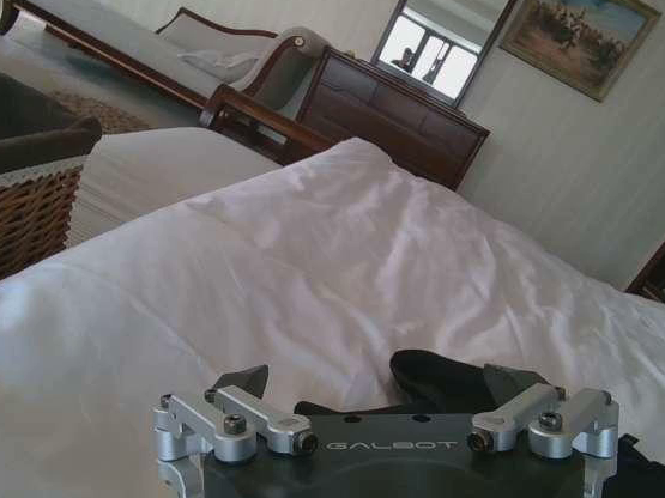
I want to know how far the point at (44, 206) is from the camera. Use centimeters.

Approximately 49.6 cm.

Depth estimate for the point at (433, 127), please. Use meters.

Roughly 2.905 m.

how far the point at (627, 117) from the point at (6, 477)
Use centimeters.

369.8 cm or so.

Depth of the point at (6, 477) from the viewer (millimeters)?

Looks like 199 mm.

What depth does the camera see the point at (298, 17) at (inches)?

About 129.9 in from the camera.

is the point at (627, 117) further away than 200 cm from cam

Yes

